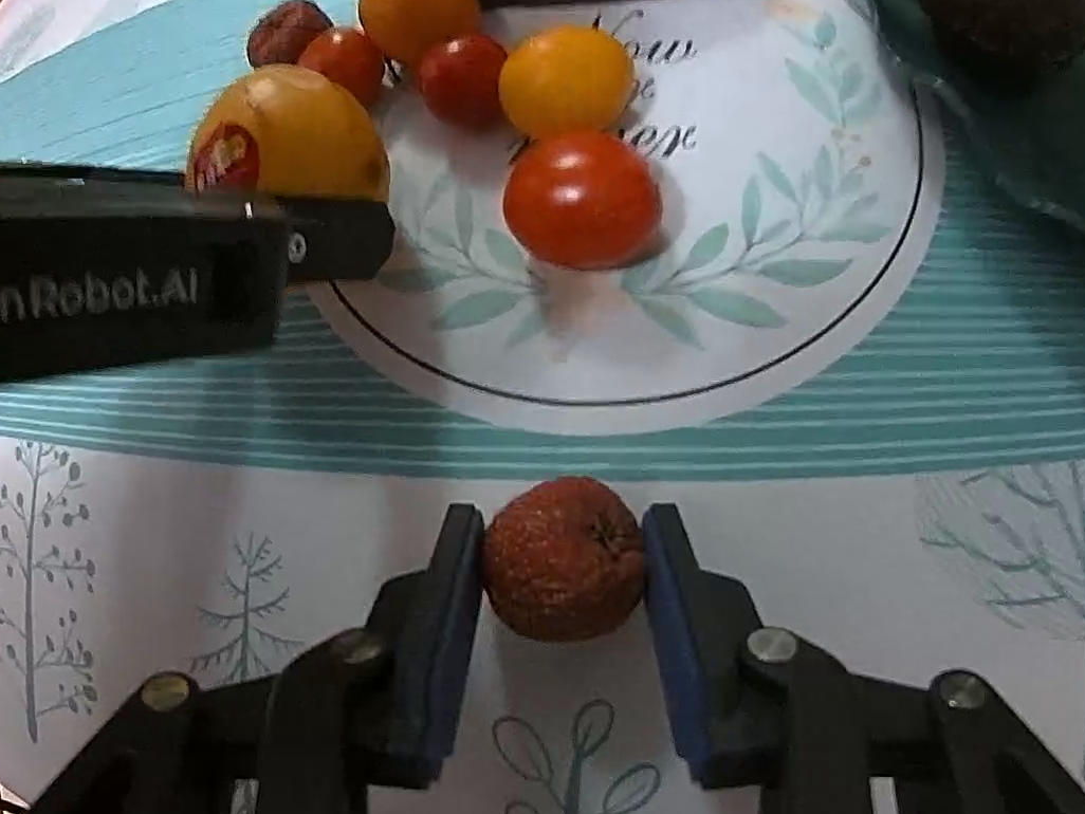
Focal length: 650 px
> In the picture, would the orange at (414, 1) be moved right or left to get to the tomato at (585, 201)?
right
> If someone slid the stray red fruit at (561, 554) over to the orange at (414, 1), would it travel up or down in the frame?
up
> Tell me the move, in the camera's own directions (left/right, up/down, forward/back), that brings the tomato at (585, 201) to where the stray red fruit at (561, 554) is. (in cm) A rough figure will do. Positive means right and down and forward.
[-1, 7, -4]
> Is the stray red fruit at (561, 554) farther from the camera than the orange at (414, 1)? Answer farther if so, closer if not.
closer
